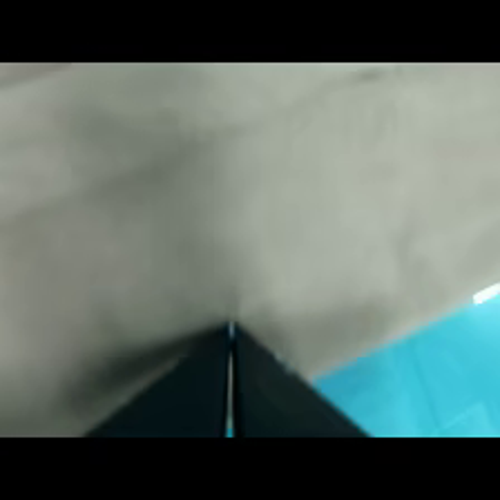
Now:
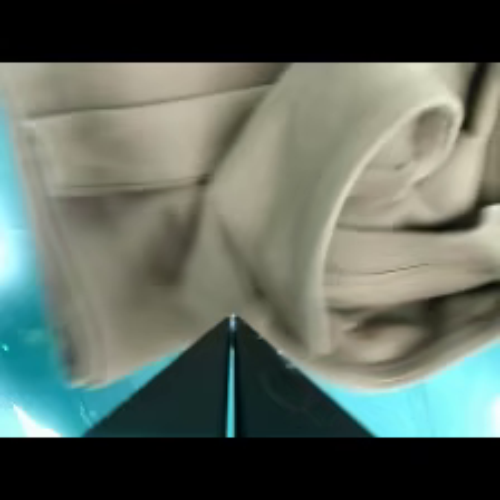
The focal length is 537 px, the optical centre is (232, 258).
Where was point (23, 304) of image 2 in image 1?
out of view
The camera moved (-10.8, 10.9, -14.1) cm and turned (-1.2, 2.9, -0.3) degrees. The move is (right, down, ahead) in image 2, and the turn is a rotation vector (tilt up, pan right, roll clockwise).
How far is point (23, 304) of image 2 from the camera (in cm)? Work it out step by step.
In image 1: out of view, so can't triangulate
Estimated depth ≈ 25.2 cm
